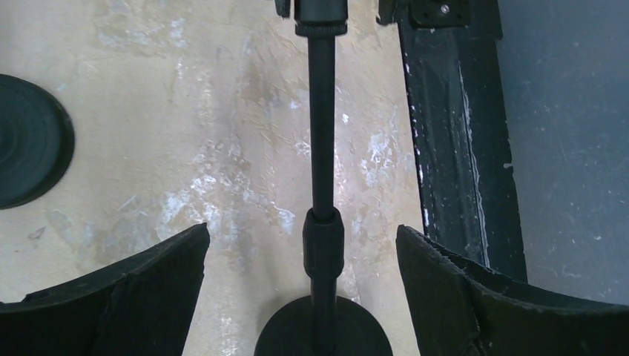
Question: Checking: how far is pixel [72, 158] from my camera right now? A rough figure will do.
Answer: Approximately 0.27 m.

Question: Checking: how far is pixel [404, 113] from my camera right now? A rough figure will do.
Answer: Approximately 0.34 m.

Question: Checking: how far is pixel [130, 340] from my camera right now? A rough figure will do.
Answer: Approximately 0.08 m.

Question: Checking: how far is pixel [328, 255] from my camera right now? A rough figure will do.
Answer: Approximately 0.18 m.

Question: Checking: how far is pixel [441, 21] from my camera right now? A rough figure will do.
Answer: Approximately 0.35 m.

